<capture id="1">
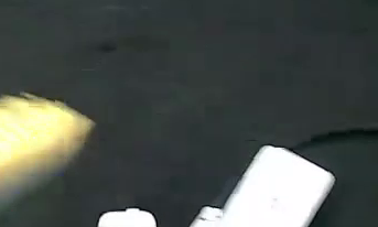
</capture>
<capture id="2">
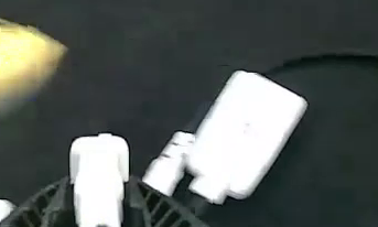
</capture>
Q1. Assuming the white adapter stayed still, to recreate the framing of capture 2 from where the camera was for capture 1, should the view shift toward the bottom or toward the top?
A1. toward the bottom

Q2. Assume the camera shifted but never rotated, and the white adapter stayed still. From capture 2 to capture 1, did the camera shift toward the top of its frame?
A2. yes

